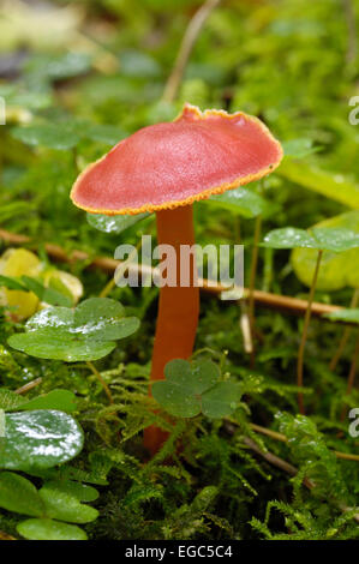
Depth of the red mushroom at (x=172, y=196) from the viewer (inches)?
5.3 in.
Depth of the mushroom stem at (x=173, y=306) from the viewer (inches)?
6.2 in.
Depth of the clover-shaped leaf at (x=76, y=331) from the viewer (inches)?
6.0 in.
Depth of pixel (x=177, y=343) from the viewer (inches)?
6.2 in.
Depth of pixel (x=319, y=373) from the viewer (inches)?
7.4 in.
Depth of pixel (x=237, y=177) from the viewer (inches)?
5.4 in.
